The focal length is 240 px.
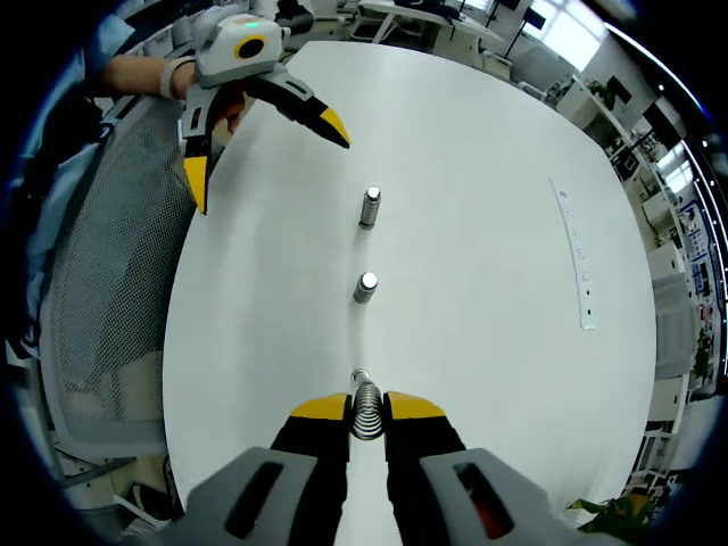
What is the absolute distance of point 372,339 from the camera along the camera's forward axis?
23.2 cm

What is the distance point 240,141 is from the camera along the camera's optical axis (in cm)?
27.9

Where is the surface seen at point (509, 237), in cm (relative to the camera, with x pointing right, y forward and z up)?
(19.4, 28.8, 6.2)

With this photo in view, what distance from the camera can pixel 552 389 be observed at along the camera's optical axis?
0.239 m

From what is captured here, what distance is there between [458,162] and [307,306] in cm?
29.6

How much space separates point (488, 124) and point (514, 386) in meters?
0.466

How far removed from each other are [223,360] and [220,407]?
0.054 meters

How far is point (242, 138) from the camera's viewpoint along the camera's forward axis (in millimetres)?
281

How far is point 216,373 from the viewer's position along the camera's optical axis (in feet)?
0.659

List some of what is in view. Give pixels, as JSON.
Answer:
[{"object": "mesh chair", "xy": [104, 286]}]

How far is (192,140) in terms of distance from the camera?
0.441ft

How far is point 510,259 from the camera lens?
0.278 metres

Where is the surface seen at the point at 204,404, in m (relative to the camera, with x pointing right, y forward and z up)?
(-0.177, 0.189, -0.132)

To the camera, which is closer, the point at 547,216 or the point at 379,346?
the point at 379,346

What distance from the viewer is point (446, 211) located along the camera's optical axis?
28.4cm

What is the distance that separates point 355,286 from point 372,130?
0.242 metres

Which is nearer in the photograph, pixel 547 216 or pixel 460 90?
pixel 547 216
